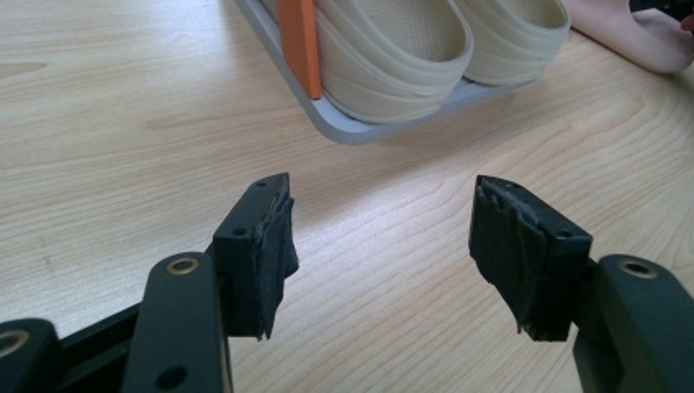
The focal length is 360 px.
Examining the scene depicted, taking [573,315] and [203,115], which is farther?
[203,115]

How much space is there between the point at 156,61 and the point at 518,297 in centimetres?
22.4

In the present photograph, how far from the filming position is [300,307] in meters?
0.168

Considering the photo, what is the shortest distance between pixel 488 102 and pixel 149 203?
0.252 meters

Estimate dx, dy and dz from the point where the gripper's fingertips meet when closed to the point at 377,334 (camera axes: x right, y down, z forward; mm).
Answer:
(5, 65, 61)

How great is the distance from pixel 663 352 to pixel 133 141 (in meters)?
0.209

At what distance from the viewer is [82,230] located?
156 millimetres

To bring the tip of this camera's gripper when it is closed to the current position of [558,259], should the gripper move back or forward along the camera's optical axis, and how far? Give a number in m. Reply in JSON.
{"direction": "back", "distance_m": 0.040}

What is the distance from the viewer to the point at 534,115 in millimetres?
296

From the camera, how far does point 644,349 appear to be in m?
0.050

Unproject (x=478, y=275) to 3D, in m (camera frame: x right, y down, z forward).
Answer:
(0.076, 0.046, 0.205)

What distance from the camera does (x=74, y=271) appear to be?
148mm

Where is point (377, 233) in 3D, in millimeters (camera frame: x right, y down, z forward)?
(17, 20, 199)

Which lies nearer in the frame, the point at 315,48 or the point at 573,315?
the point at 573,315

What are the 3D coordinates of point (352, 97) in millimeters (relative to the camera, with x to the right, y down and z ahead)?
(3, -57, 204)

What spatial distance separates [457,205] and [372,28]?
117 mm

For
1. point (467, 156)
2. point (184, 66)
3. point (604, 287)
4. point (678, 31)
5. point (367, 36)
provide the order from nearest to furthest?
point (604, 287) → point (367, 36) → point (184, 66) → point (467, 156) → point (678, 31)

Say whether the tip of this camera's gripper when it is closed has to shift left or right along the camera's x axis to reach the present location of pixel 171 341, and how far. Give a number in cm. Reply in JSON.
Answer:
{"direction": "left", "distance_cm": 3.6}

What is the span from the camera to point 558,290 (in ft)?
0.244

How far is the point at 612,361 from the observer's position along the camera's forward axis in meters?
0.063

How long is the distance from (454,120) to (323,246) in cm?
14.6

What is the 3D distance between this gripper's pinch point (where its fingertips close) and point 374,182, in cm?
10.4

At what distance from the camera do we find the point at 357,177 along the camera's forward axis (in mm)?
213

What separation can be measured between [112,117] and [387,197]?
15.5 centimetres

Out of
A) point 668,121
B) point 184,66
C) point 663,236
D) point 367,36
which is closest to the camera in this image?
point 367,36

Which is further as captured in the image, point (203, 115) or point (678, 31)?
point (678, 31)

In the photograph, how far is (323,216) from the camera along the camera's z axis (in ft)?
0.635
